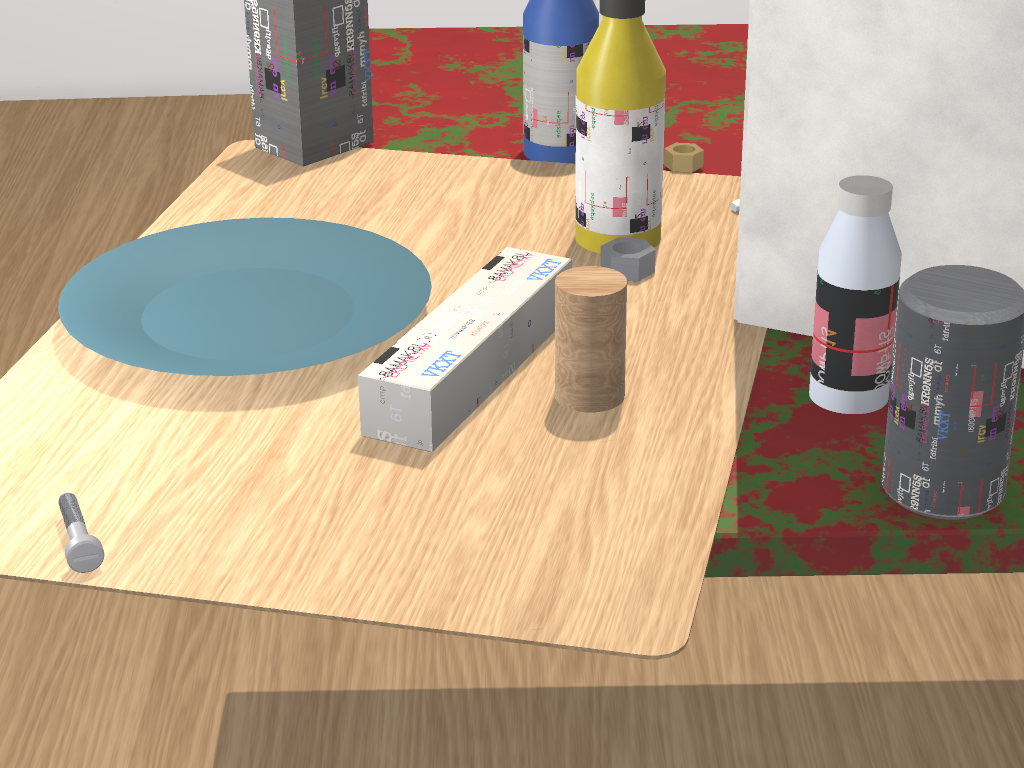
Which one is closer to the lens, the can at pixel (x=953, y=391) or the nut at pixel (x=683, y=157), in this image? the can
For this photo, is the box at pixel (x=461, y=351) or pixel (x=321, y=233) closer to the camera? the box at pixel (x=461, y=351)
From this vantage point, how far off is the bolt at pixel (x=80, y=543), in meters? approximately 0.99 metres
